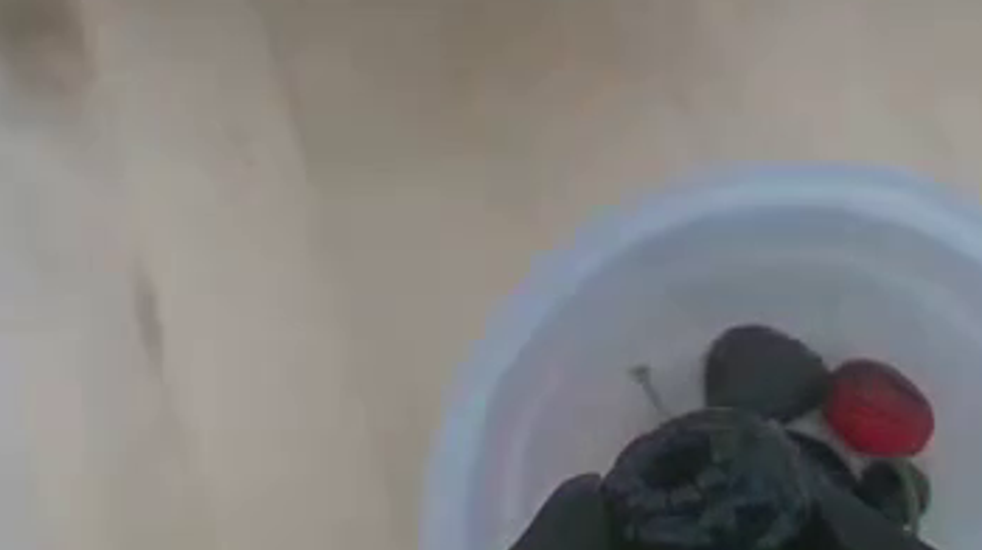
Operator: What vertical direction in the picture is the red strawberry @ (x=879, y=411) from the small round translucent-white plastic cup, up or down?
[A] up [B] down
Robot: B
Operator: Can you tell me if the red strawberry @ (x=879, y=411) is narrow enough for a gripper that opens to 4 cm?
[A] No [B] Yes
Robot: B
